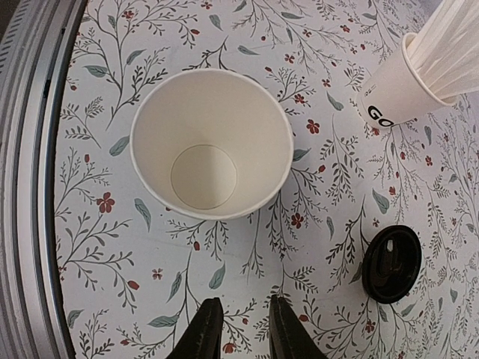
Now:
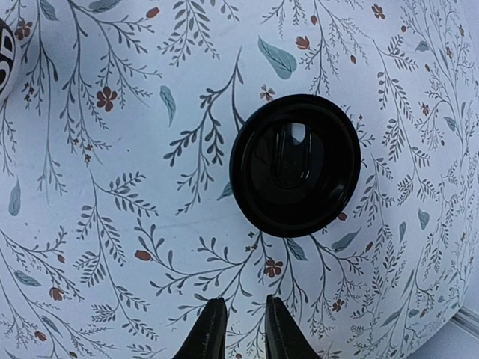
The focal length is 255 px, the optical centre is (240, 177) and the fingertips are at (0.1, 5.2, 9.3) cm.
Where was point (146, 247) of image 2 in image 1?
[306, 312]
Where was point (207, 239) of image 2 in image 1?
[340, 307]
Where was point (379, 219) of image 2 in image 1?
[427, 296]
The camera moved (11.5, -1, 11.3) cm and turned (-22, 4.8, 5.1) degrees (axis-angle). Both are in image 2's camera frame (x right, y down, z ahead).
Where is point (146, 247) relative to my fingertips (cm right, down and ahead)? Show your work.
Same point in image 1: (306, 312)
Lens distortion: too large to triangulate
Depth by eye ≈ 15.4 cm
Right of the camera ≈ -6.1 cm
Down from the camera ≈ 4.5 cm
Offset = (right, down, depth) - fingertips = (-6.1, 4.5, 15.4) - (0.1, 5.2, 9.3) = (-6.2, -0.7, 6.1) cm
Would the fingertips close on that exact spot? no
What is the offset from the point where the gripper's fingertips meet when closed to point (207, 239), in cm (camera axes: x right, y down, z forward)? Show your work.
Same point in image 1: (340, 307)
Lens distortion: too large to triangulate
Depth by eye ≈ 16.5 cm
Right of the camera = (x - centre x) × depth / focal length = (207 - 240) × 16.5 / 255 = -2.1 cm
Down from the camera = (y - centre y) × depth / focal length = (239 - 177) × 16.5 / 255 = 4.0 cm
Offset = (right, down, depth) - fingertips = (-2.1, 4.0, 16.5) - (0.1, 5.2, 9.3) = (-2.2, -1.2, 7.2) cm
Would the fingertips close on that exact spot? no
